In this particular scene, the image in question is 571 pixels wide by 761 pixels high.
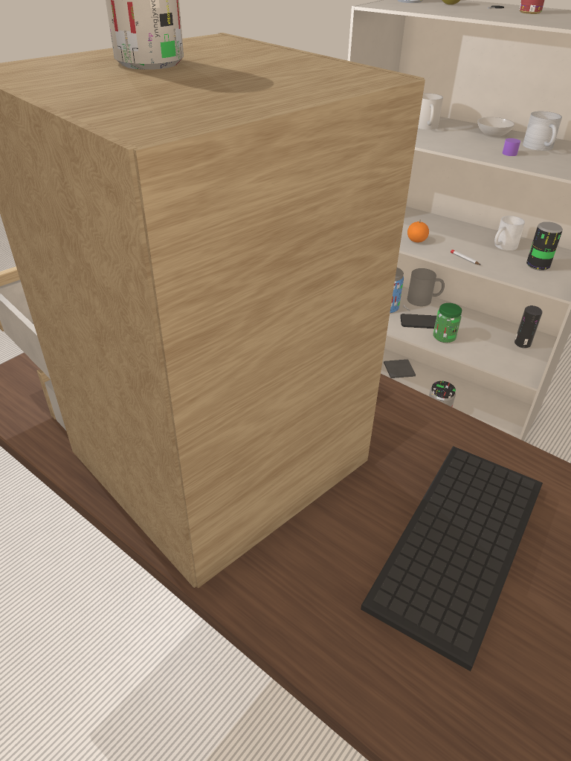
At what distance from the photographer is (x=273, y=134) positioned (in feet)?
1.462

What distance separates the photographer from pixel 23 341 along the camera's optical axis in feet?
2.778

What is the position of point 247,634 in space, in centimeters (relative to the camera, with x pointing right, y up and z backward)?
(-4.2, -28.2, -65.3)

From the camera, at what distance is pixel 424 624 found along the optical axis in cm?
64.7

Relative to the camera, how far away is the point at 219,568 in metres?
0.709

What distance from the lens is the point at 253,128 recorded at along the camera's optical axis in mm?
431

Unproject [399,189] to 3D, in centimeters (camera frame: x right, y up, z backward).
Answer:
(11.5, 19.3, -59.2)

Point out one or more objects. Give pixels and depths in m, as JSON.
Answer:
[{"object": "keyboard", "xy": [455, 556], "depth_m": 0.716}]

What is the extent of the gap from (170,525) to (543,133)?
144.4 cm

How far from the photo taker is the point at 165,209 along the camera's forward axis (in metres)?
0.411

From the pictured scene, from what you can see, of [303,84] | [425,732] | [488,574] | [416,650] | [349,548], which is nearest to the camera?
[303,84]

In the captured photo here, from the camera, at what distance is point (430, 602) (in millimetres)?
671

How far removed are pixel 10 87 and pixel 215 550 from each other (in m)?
0.504

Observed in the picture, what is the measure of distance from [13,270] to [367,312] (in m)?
0.549

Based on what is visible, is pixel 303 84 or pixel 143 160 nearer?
pixel 143 160

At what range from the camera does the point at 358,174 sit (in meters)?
0.537

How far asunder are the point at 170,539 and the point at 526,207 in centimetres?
158.6

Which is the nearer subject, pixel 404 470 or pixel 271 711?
pixel 404 470
